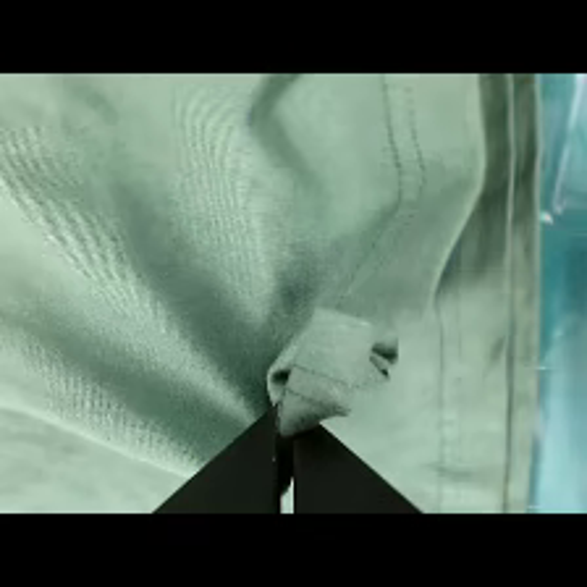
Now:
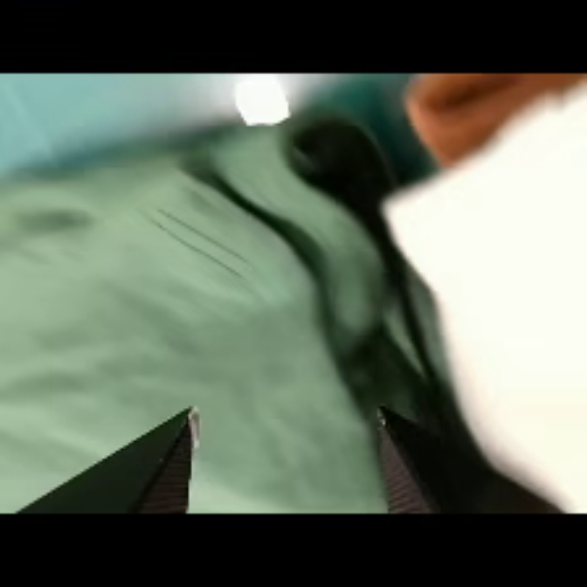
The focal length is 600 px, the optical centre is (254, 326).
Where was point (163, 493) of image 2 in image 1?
on the gripper
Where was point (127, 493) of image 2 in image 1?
on the gripper
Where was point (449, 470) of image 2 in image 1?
on the gripper
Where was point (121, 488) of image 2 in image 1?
on the gripper
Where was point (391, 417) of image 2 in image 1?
on the gripper
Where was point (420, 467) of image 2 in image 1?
on the gripper
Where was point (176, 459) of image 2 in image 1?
on the gripper
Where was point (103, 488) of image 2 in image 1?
on the gripper
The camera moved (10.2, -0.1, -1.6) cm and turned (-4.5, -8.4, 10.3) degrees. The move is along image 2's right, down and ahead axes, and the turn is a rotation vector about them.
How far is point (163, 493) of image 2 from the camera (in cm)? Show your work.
Match in image 1: it moves with the camera, so can't triangulate
Depth by eye ≈ 13.4 cm
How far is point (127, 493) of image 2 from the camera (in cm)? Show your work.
Match in image 1: it moves with the camera, so can't triangulate
Depth by eye ≈ 11.3 cm
